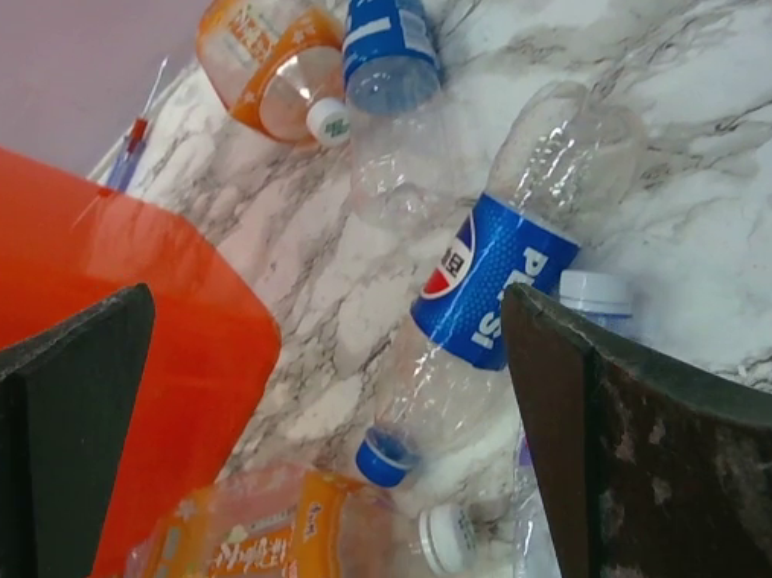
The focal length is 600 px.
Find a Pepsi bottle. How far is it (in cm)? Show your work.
Pixel: (567, 161)
Edge pixels: (386, 486), (601, 104)
Size in pixels = √((601 - 386)² + (486 - 104)²) = 438 px
Actual size ≈ 24.2 cm
Distance from the camera = focal length × actual size / size in pixels = 600 × 24.2 / 438 = 33.2 cm
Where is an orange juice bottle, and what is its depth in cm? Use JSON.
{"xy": [270, 44], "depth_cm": 44.5}
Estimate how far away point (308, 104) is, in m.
0.428
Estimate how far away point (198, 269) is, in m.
0.459
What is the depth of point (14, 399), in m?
0.089
